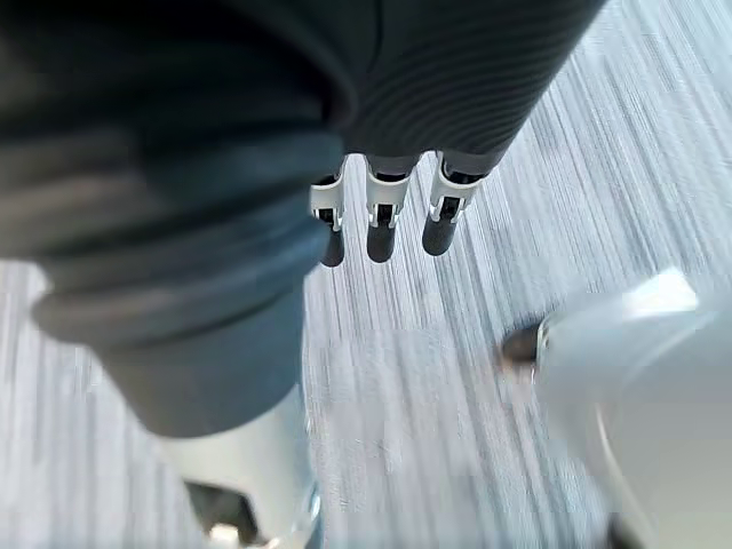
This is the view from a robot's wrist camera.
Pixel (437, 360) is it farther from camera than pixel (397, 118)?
Yes.
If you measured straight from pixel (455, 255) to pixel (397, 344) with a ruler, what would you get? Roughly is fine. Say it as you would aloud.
Seven inches.
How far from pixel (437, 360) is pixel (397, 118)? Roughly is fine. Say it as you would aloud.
Twenty inches.
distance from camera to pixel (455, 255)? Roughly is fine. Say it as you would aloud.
Twenty-two inches.
